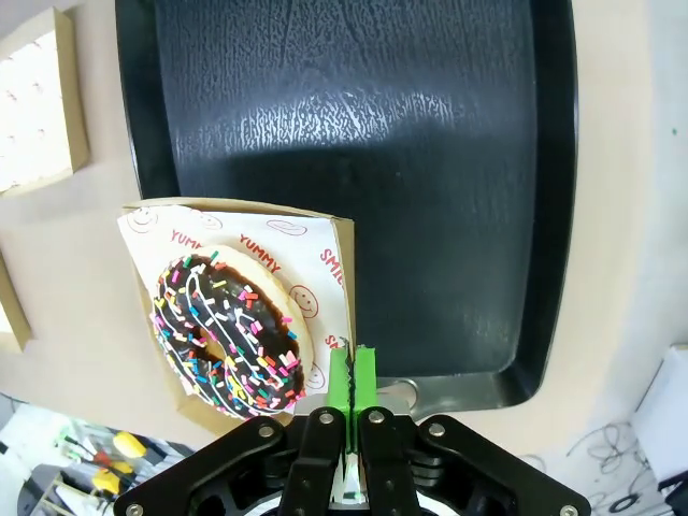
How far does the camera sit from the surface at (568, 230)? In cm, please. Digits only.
22.1
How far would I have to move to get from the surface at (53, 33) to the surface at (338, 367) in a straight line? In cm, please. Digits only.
31.8
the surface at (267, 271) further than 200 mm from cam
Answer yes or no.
no
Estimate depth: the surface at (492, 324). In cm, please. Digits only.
28.2
